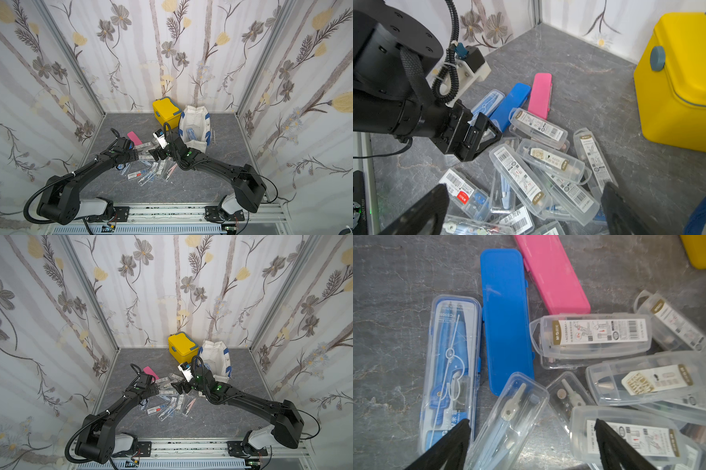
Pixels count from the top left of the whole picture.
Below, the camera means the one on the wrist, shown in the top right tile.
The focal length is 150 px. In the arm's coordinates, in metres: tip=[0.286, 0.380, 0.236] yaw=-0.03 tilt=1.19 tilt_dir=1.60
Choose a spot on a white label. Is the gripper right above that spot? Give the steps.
White label: at (514, 217)
Spot straight below the gripper: (542, 229)
Error right in the picture ≈ -0.046 m
Error up in the picture ≈ 0.016 m
Picture right, in the arm's axes = (cos(yaw), sin(yaw)) = (cos(-0.03), sin(-0.03)) = (1.000, -0.030)
Picture up, in the arm's axes = (-sin(yaw), cos(yaw)) = (0.030, 1.000)
Move = error right * picture right + error up * picture up = -0.046 * (1.000, -0.030) + 0.016 * (0.030, 1.000) = (-0.046, 0.017) m
New position = tip + move = (0.286, 0.380) + (-0.046, 0.017) = (0.240, 0.397) m
Length of the move = sqrt((-0.046)^2 + 0.017^2) = 0.049 m
Lined up (within 0.02 m)? 0.049 >= 0.02, so no
